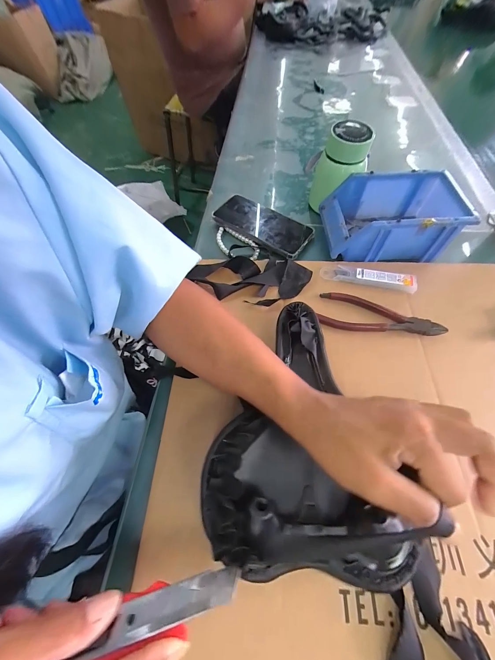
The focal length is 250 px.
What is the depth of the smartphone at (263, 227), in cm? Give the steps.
Opposite edges: (218, 208), (305, 246)
Physical span parallel to the image plane ≈ 15.8 cm
Apparent span = √((305 − 218)² + (246 − 208)²) = 95 px
Depth = focal length × physical span ÷ apparent span = 250 × 15.8 ÷ 95 = 41.6 cm
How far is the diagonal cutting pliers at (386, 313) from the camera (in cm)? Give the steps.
Opposite edges: (321, 298), (443, 325)
Physical span parallel to the image plane ≈ 16.1 cm
Apparent span = √((443 − 321)² + (325 − 298)²) = 125 px
Depth = focal length × physical span ÷ apparent span = 250 × 16.1 ÷ 125 = 32.2 cm
